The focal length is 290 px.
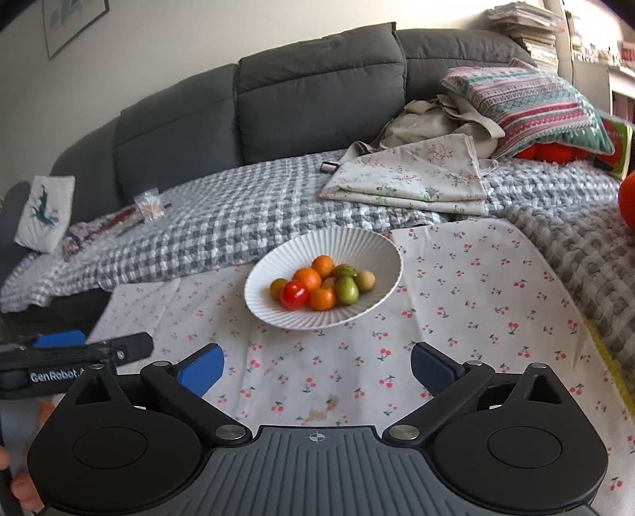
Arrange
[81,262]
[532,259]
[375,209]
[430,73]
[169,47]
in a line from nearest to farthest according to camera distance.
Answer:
1. [532,259]
2. [375,209]
3. [81,262]
4. [430,73]
5. [169,47]

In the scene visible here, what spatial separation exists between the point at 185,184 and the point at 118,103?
0.742m

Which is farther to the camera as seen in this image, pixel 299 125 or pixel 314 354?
pixel 299 125

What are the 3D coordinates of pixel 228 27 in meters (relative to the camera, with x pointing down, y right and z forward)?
(-1.049, -0.379, 0.885)

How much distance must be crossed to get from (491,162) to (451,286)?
0.335 m

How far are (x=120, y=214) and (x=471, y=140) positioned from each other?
1.175 meters

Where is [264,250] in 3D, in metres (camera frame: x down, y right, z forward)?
(-0.044, -0.095, 0.515)

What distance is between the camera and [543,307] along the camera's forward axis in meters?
0.277

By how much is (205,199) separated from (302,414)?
0.618 m

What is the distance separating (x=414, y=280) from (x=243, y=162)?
0.817m

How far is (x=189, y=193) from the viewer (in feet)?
2.777

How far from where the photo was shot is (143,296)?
0.528 m

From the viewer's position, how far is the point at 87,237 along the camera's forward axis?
81.9cm

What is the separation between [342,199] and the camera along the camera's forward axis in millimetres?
528

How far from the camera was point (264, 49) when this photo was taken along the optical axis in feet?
3.040

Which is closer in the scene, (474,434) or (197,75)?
(474,434)

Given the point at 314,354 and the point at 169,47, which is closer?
the point at 314,354

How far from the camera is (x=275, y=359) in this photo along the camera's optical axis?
0.344 meters

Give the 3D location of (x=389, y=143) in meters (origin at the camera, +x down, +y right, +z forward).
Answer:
(-0.332, 0.180, 0.682)

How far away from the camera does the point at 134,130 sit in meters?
0.959

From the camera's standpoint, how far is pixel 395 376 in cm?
28.8

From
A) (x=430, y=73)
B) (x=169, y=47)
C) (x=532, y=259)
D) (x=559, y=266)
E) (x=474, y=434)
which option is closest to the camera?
(x=474, y=434)

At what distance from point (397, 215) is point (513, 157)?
0.378 metres
